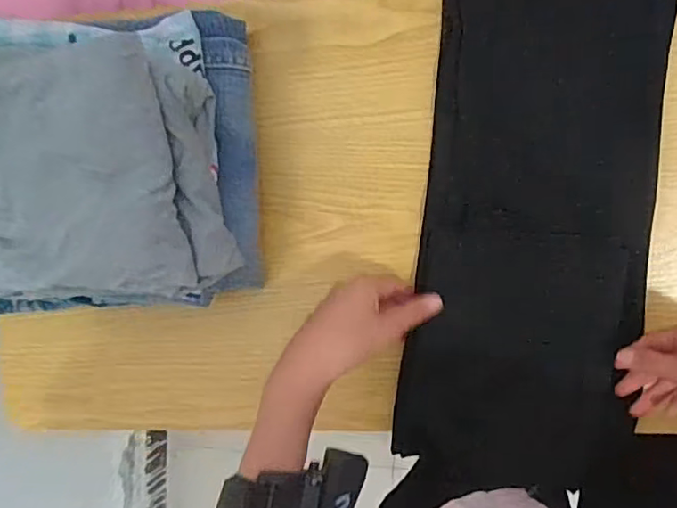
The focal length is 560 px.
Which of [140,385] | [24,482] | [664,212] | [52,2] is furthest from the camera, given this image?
[24,482]

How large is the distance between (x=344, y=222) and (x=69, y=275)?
0.728ft

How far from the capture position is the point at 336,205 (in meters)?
0.519

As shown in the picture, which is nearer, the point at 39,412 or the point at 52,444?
the point at 39,412

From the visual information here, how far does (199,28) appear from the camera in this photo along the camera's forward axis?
47.6cm

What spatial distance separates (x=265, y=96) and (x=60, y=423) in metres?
0.378

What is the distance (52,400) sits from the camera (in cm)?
61.0

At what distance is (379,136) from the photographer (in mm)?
496

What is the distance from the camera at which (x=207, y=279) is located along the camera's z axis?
0.489 m

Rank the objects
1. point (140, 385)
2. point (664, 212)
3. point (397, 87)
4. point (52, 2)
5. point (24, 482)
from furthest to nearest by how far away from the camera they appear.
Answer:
point (24, 482)
point (52, 2)
point (140, 385)
point (397, 87)
point (664, 212)

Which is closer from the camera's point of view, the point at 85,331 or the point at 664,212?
the point at 664,212

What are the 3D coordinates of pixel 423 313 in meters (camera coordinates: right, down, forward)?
(0.069, 0.047, 0.438)

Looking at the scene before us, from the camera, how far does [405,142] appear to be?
0.489 m

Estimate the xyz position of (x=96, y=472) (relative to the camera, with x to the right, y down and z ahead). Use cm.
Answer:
(-48.5, 45.4, 126.9)

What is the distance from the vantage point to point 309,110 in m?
0.506

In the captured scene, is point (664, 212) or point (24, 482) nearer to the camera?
point (664, 212)

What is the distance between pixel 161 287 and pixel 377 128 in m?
0.221

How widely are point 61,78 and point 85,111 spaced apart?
0.98 inches

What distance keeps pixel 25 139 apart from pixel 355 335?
0.278m

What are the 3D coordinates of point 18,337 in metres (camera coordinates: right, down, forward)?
(-0.299, 0.080, 0.602)

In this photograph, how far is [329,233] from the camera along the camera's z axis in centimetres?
52.4

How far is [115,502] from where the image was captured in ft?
4.395

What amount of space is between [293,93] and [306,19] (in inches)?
2.69
